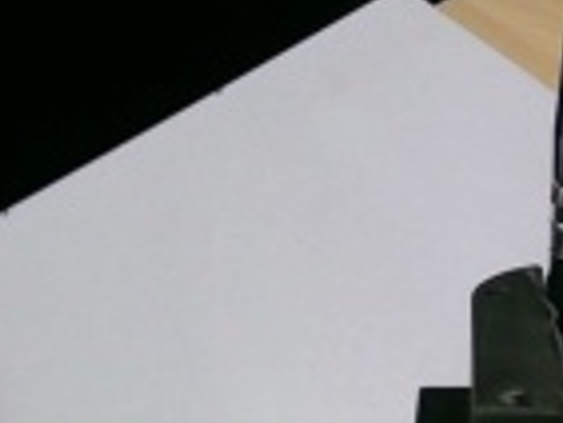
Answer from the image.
Please tell me the depth of pixel (525, 197) as seen from the camera.
about 37 cm
As seen in the photo, which lies farther from the camera: pixel (309, 221) or pixel (213, 409)?
pixel (309, 221)
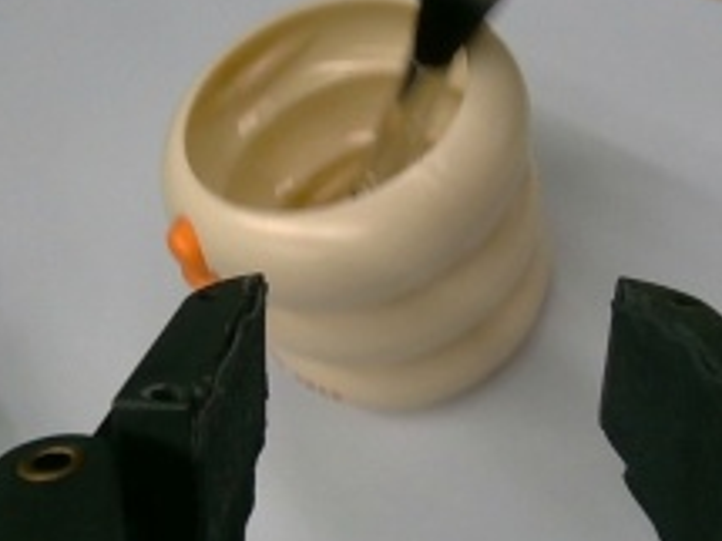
Please tell me the depth of pixel (8, 330) as seen from the camera.
about 32 cm
As seen in the photo, which lies farther from the camera: pixel (25, 72) or pixel (371, 122)?
pixel (25, 72)
